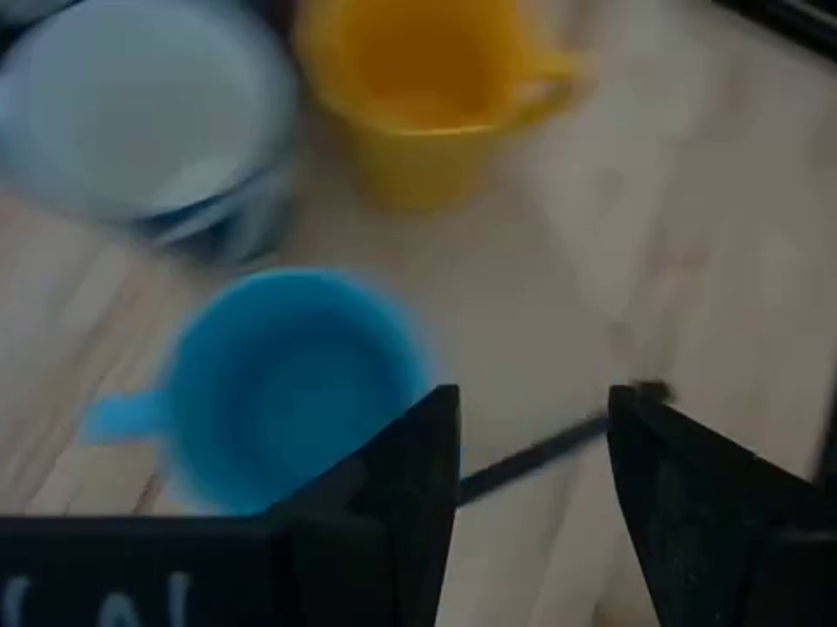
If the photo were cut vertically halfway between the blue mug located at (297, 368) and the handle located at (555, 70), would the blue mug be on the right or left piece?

left

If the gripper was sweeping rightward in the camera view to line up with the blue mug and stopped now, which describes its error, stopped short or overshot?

overshot

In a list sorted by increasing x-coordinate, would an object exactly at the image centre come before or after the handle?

before

